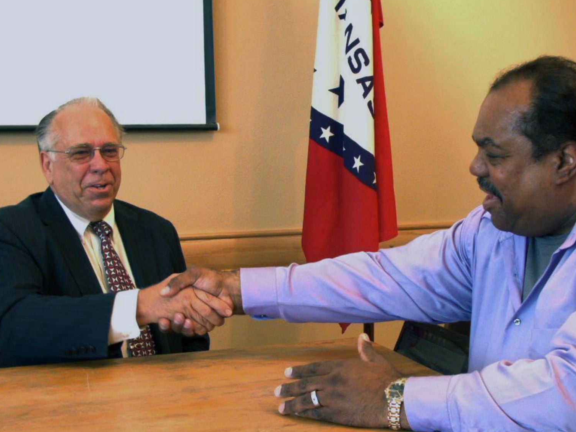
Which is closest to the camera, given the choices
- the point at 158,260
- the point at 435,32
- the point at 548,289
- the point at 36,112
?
the point at 548,289

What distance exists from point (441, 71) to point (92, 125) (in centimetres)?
199

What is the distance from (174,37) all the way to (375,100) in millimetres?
889

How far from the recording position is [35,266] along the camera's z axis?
202 cm

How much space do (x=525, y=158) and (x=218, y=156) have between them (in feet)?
6.34

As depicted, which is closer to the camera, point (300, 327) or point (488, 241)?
point (488, 241)

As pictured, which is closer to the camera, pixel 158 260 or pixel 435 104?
pixel 158 260

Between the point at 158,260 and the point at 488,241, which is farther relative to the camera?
the point at 158,260

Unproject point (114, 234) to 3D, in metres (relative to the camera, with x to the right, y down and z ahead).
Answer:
(-0.54, 0.06, 2.33)

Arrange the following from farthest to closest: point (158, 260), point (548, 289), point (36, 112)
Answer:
point (36, 112) > point (158, 260) > point (548, 289)

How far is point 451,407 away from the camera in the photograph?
1.28 meters

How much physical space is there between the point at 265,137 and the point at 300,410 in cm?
213

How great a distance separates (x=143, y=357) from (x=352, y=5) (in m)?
1.79

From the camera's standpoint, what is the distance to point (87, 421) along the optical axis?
1.38 m

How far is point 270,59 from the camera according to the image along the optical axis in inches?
132

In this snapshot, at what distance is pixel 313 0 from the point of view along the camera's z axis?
3.40 meters

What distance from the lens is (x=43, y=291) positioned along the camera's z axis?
2033mm

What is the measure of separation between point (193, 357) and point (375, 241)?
1.41 metres

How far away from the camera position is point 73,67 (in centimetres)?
304

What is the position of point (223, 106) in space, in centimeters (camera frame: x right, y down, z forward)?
(-28, -48, 330)

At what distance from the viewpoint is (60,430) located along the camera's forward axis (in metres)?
1.34

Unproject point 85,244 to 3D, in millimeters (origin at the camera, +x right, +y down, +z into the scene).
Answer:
(-600, 84, 2218)

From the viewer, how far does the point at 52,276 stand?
2089 millimetres
